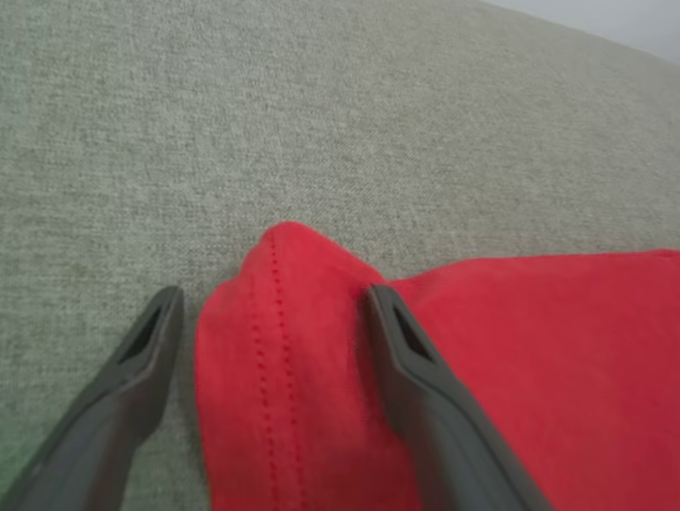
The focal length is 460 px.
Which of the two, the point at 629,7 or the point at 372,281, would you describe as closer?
the point at 372,281

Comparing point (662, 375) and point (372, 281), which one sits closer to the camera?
point (372, 281)

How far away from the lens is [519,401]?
0.114 meters

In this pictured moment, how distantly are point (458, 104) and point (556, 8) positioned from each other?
38.1 centimetres

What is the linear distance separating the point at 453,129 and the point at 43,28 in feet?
0.429

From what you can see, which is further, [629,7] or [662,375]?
[629,7]

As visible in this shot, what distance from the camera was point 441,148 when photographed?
0.157 m

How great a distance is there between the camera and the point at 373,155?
0.140 meters

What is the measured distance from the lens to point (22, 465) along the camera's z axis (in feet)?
0.222

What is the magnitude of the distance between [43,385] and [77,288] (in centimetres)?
1.9

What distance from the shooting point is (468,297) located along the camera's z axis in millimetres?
123

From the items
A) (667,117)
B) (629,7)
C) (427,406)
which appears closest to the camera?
(427,406)

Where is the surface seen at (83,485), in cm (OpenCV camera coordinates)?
(-3.4, 3.1, 5.7)

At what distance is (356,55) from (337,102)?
32 mm

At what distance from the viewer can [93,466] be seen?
0.059m

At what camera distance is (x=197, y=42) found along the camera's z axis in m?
0.133

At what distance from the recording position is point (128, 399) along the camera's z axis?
0.069 metres

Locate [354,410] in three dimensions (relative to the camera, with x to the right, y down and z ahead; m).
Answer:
(0.002, 0.030, 0.090)

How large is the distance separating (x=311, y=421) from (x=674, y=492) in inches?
3.77

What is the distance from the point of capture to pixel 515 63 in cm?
22.0

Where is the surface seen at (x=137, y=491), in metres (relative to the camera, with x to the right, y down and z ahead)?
(-0.034, 0.041, 0.074)

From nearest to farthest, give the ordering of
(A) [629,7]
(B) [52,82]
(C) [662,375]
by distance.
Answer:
(B) [52,82] < (C) [662,375] < (A) [629,7]
